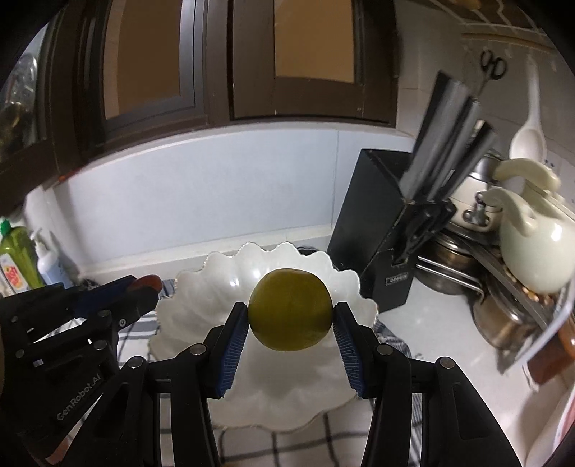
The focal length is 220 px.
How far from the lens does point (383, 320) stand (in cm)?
30.8

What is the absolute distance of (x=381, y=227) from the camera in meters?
0.238

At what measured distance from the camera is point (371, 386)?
0.202 ft

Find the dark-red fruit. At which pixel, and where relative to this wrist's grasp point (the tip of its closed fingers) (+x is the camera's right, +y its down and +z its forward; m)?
(147, 282), offset (-0.102, -0.012, 0.002)

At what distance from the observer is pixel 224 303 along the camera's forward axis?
32.4 centimetres

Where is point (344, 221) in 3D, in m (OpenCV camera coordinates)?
(0.082, -0.040, 0.333)

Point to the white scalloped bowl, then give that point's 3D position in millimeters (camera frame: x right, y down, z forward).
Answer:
[201, 287], at (-135, 62, 313)

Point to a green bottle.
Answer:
(16, 259)

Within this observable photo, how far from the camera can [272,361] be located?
253mm

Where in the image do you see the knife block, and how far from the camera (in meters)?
(374, 223), 0.252 meters

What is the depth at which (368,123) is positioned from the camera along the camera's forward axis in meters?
0.389

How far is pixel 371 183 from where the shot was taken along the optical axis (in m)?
0.244

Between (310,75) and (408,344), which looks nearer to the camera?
(408,344)

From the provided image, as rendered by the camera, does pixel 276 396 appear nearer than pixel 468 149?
No

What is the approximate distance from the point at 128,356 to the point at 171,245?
8.45 inches

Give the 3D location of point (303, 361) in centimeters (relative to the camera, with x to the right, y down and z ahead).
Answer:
(1.6, 14.4, 25.3)

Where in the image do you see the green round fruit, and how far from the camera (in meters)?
(290, 311), 0.102 meters

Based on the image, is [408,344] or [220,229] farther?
[220,229]

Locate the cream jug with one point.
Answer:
(536, 244)

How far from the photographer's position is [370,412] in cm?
19.4

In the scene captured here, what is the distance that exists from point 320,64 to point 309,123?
140 millimetres

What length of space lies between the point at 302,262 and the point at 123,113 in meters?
0.495

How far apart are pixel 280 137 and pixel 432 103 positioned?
0.239 metres
